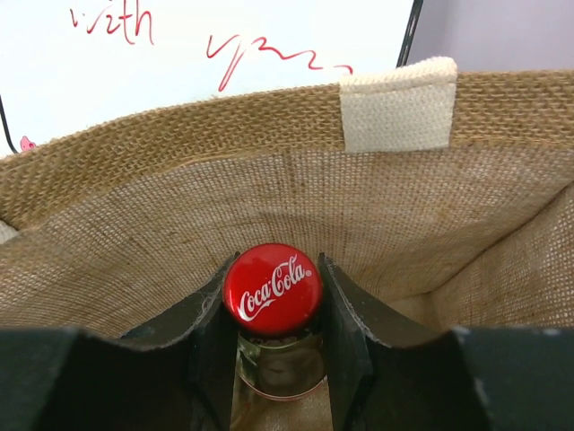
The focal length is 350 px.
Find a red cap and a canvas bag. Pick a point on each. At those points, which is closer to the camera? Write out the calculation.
Red cap: pixel (272, 286), depth ≈ 11.1 cm
Canvas bag: pixel (425, 172), depth ≈ 14.6 cm
Compare the depths: 11.1 < 14.6
Answer: red cap
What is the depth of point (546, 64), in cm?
27.3
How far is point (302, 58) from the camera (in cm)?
26.1
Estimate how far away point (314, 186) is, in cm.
15.6
